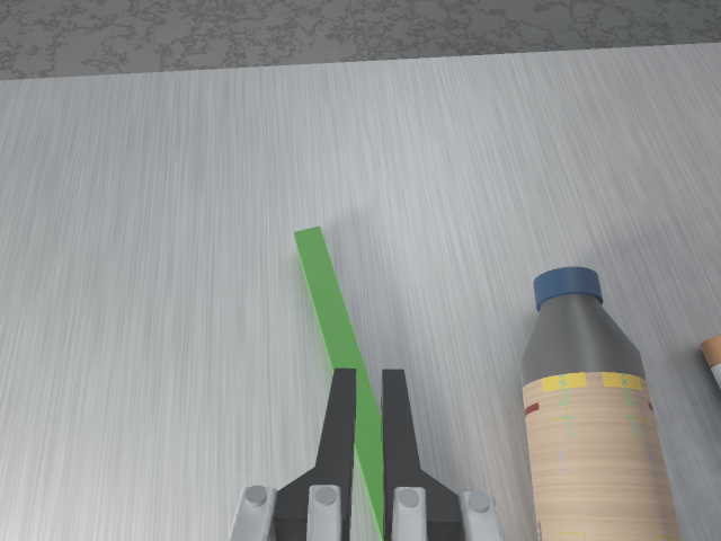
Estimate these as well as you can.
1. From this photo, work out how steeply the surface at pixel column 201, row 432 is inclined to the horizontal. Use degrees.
0°
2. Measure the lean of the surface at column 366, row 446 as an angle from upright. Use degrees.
90°
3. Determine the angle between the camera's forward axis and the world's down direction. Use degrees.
27°
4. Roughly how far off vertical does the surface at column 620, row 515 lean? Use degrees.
77°
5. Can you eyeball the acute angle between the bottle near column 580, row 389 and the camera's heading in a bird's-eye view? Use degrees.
1°
